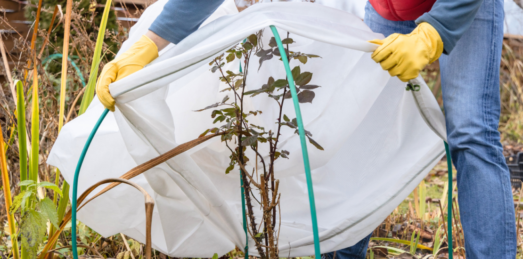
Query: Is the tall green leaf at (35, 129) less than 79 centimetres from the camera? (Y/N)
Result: N
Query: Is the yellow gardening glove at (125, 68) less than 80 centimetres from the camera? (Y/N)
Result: N
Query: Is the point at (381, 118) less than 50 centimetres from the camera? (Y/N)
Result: N
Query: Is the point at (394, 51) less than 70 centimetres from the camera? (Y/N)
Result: N
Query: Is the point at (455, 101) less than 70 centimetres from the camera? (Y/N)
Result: N
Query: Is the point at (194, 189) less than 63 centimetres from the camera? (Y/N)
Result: N
